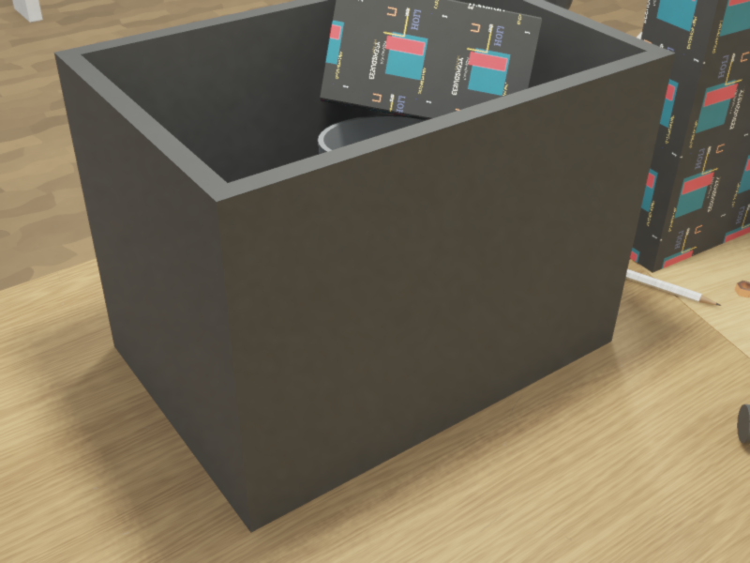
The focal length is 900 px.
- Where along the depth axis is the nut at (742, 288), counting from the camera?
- 69.9 cm
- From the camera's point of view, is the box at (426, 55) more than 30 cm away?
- yes
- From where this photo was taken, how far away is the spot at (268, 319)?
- 43.7 cm
